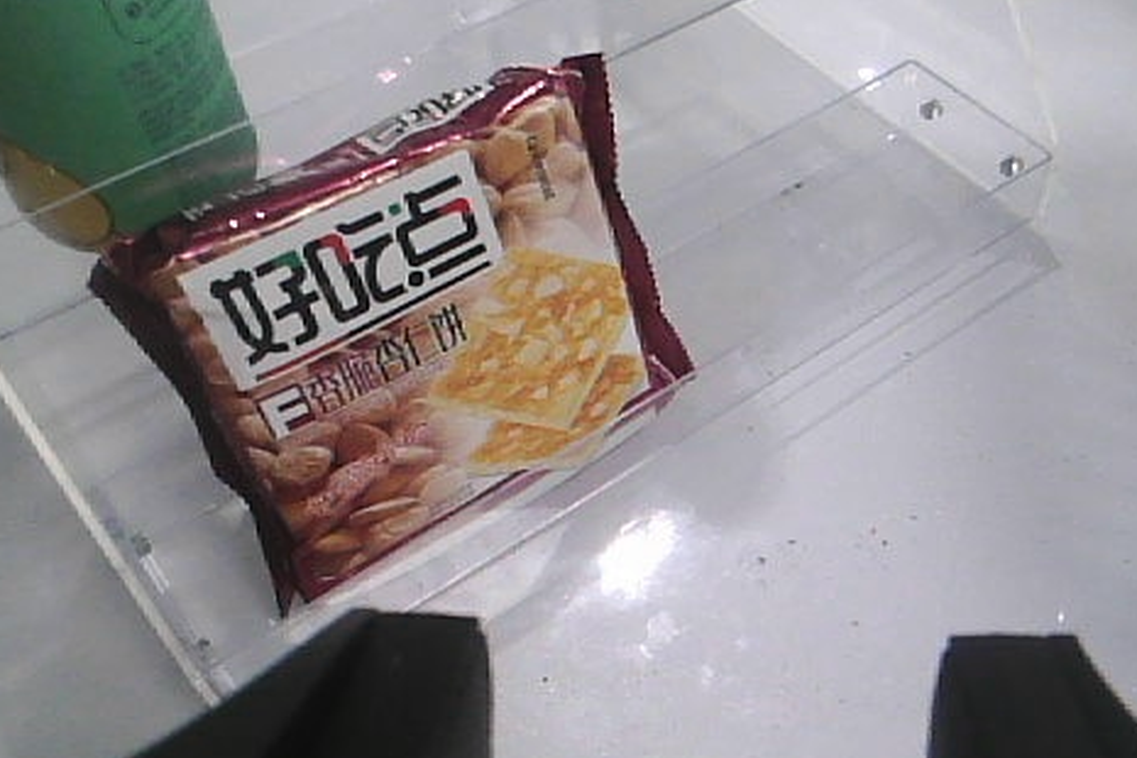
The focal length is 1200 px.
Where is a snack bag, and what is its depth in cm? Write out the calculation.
Pixel: (414, 323)
Endpoints: (199, 429), (628, 215)
Size in the image = √((628 - 199)² + (429 - 215)²) = 479 px
Real size ≈ 13.4 cm
Depth = focal length × real size / size in the image = 1200 × 13.4 / 479 = 33.6 cm
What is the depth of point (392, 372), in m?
0.33
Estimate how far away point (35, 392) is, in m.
0.42
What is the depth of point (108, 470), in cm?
40.2
